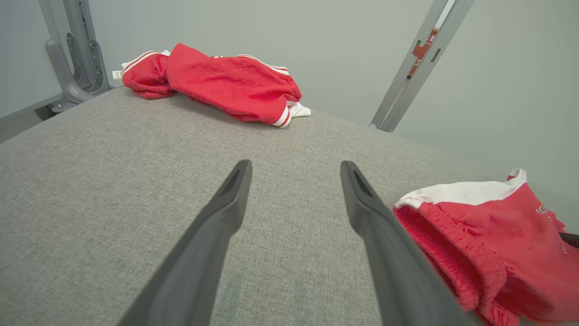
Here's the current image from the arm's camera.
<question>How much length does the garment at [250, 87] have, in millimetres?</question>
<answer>It measures roughly 220 mm.</answer>
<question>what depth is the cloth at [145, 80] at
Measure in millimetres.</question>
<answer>I'd estimate 304 mm.</answer>
